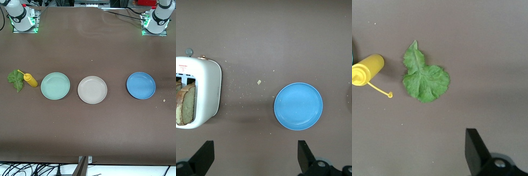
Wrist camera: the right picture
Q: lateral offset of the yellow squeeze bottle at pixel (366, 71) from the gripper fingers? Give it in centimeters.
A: Left by 9.6 cm.
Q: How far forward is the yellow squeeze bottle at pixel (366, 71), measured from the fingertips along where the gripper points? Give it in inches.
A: 10.5 in.
